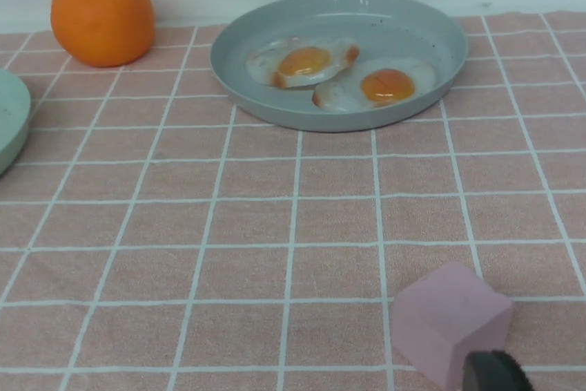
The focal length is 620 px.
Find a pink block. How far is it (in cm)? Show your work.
Position in the image: (451, 313)
Edges: (410, 361), (486, 284)
Size in pixels = √((486 - 410)² + (361 - 284)²) = 108 px
Real size ≈ 4.6 cm
Distance = focal length · real size / size in pixels = 620 · 4.6 / 108 = 26.4 cm
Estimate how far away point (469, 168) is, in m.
0.374
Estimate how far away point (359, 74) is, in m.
0.450
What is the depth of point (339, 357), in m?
0.281
